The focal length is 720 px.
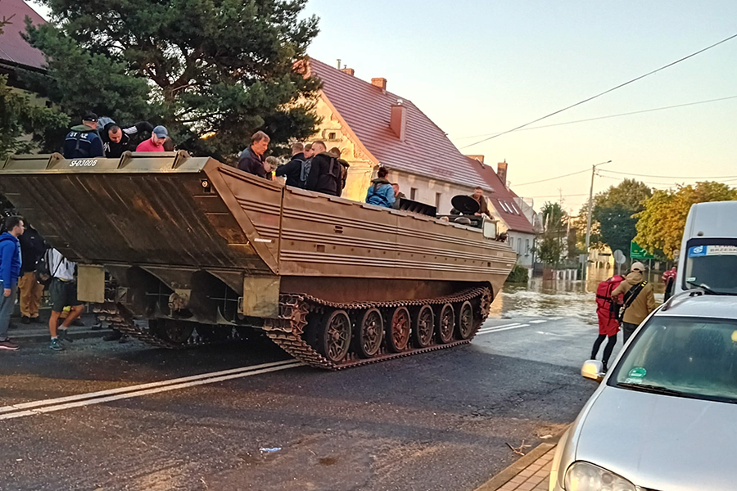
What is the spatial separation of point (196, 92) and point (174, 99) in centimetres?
67

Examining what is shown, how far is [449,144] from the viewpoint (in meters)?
41.2

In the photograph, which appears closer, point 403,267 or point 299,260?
point 299,260

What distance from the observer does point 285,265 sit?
841 centimetres

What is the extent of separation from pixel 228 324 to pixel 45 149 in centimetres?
682

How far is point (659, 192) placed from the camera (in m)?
54.4

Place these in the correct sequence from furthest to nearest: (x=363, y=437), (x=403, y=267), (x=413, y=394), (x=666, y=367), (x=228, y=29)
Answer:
(x=228, y=29) > (x=403, y=267) > (x=413, y=394) > (x=363, y=437) > (x=666, y=367)

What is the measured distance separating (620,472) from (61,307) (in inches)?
328

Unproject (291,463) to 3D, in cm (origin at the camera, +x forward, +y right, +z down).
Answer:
(559, -60, 168)

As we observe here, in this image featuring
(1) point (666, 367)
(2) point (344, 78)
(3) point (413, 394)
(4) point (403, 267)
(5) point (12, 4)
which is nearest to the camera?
(1) point (666, 367)

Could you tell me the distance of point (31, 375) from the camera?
7945 mm

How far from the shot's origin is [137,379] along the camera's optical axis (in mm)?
8125

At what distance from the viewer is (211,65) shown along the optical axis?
50.3 feet

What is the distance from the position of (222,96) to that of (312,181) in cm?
583

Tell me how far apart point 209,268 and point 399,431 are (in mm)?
3160

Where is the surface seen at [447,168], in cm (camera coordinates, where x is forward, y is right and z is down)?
(3806, 415, -402)

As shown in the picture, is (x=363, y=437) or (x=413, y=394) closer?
(x=363, y=437)

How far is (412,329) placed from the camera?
11875 millimetres

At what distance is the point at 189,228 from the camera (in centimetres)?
794

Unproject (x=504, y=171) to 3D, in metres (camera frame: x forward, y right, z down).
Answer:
(61.75, 11.55, -6.32)

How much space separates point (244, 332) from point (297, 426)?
4918 mm

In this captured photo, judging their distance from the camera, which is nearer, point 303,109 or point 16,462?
point 16,462

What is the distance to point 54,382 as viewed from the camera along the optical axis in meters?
7.65
